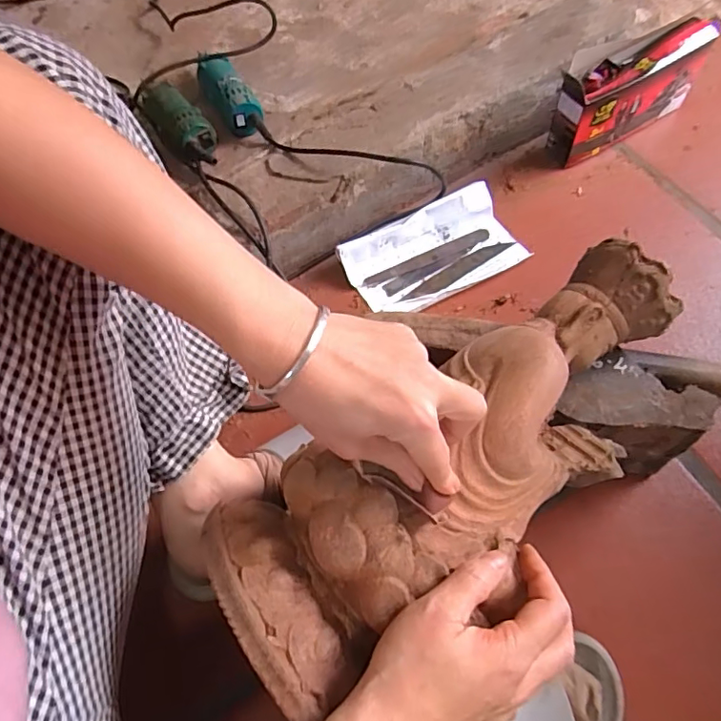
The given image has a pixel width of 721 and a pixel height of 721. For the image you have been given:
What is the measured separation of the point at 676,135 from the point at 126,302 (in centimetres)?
80.7

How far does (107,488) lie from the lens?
1.155 feet

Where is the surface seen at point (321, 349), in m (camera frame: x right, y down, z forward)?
(-0.020, -0.006, 0.271)

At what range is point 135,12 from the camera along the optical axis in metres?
0.989

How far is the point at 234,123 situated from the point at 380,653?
2.162 feet

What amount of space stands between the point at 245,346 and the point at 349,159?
0.453 m

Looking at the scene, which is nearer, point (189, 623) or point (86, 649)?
point (86, 649)

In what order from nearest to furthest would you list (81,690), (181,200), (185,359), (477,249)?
(181,200)
(81,690)
(185,359)
(477,249)

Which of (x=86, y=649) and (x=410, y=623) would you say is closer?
(x=410, y=623)

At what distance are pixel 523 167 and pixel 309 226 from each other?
0.335 metres

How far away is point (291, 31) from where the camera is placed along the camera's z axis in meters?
0.903

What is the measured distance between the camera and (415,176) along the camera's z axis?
71.8 centimetres

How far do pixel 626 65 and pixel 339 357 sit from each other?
69.7 cm

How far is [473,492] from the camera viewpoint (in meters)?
0.344

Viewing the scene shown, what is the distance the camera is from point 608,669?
17.22 inches

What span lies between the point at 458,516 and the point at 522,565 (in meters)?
0.047

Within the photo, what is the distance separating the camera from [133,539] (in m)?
0.383

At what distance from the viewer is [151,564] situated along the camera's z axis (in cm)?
54.2

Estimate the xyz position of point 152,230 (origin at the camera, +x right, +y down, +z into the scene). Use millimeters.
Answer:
(-98, -61, 249)

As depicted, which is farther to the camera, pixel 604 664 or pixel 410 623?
pixel 604 664

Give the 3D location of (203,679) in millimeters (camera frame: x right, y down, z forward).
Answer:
(-144, 293, 498)

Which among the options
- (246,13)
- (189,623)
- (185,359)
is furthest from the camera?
(246,13)

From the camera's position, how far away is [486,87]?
2.322 ft
